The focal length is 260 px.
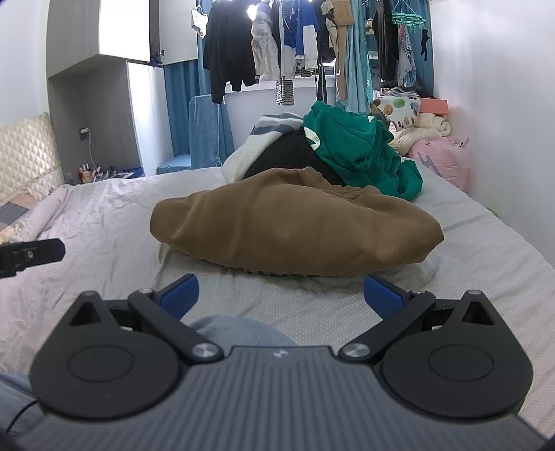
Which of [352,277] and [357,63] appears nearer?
[352,277]

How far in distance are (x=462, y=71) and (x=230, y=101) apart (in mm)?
2220

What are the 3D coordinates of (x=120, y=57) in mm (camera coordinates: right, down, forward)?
(-1122, -1105, 1253)

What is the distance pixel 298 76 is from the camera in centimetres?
189.1

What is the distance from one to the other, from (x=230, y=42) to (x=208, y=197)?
139.9 cm

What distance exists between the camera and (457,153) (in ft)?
4.740

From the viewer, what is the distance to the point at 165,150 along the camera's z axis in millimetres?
2237

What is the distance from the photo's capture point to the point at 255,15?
56.23 inches

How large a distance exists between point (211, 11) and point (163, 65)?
107.9 centimetres

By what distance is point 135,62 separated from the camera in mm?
1492

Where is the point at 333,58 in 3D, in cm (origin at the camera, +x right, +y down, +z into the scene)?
(34.0, -107.8, 148.1)

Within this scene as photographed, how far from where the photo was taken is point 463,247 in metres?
0.447

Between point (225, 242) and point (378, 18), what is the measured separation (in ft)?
6.788

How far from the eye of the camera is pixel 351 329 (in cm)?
33.7

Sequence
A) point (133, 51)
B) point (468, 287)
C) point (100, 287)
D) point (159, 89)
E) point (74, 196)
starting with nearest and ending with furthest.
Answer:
1. point (468, 287)
2. point (100, 287)
3. point (74, 196)
4. point (133, 51)
5. point (159, 89)

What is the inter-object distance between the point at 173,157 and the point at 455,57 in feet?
9.315

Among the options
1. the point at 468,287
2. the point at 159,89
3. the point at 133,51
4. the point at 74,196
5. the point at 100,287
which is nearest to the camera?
the point at 468,287

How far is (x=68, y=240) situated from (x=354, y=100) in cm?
178.4

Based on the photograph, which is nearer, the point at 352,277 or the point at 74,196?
the point at 352,277

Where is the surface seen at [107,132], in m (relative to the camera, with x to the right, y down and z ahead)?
(-1.335, -0.650, 1.541)

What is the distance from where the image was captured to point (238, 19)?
127.1 centimetres

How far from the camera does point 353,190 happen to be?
0.599 meters

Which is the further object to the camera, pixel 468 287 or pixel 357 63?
pixel 357 63
